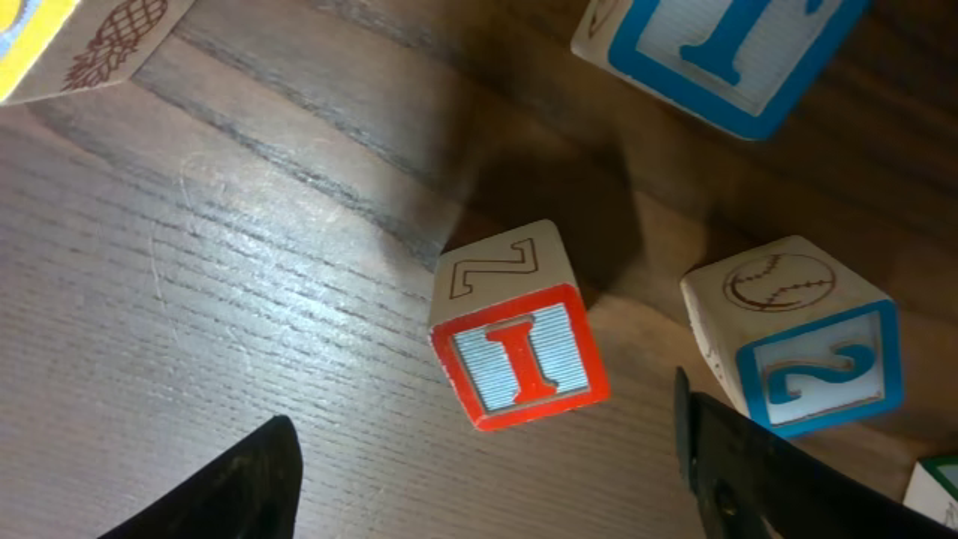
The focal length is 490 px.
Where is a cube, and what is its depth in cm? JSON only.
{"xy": [511, 336], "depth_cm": 9.3}
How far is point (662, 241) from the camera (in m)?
0.12
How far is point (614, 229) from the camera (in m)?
0.12
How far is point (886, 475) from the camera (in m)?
0.15
